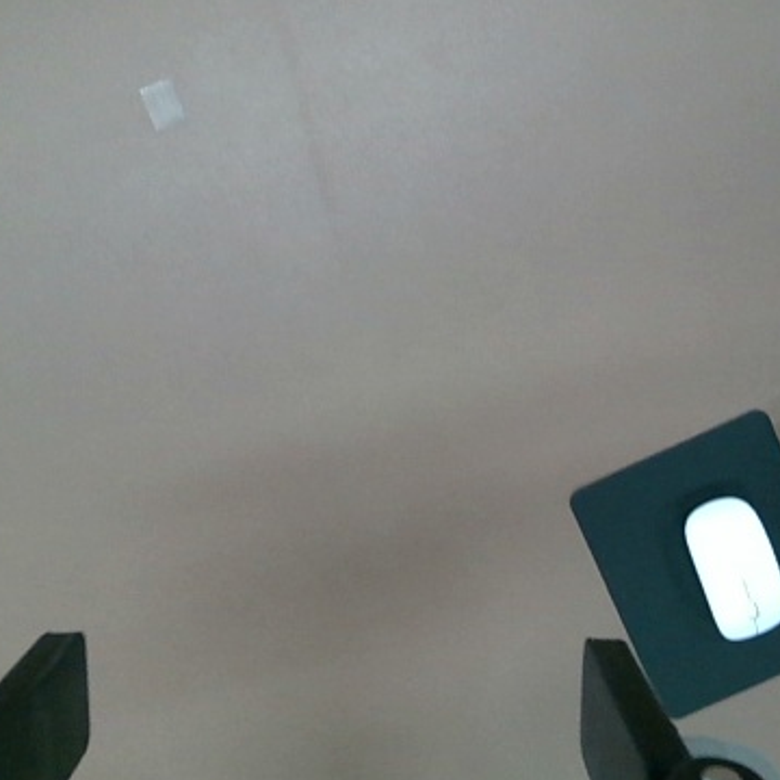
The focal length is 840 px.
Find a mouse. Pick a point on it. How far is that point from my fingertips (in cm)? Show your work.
Where the fingertips would meet: at (337, 656), depth ≈ 16.4 cm
Mouse: at (726, 540), depth ≈ 62.1 cm
Forward = object depth - fingertip depth = 62.1 - 16.4 = 45.7 cm
Right of the fingertips ≈ 26.0 cm
Down from the fingertips ≈ 8.8 cm
Straight-line distance = √(forward² + right² + down²) = √(45.7² + 26.0² + 8.8²) = 53.3 cm
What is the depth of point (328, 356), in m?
0.61
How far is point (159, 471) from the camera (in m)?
0.62
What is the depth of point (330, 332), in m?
0.61
